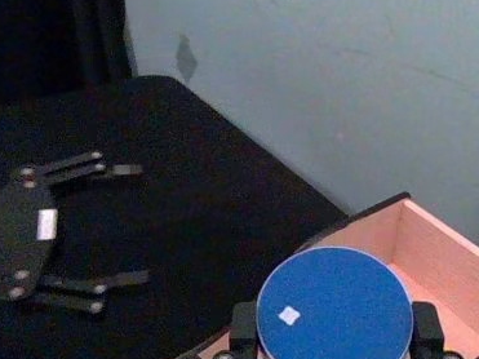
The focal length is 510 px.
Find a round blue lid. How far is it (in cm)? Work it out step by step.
Pixel: (332, 306)
Opposite edges: (257, 317), (411, 317)
Apparent size = 411 - 257 = 154 px
Real size ≈ 4.5 cm
Depth = focal length * real size / apparent size = 510 * 4.5 / 154 = 14.9 cm
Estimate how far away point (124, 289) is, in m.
0.292
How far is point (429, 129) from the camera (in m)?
0.412
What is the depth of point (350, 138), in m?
0.499
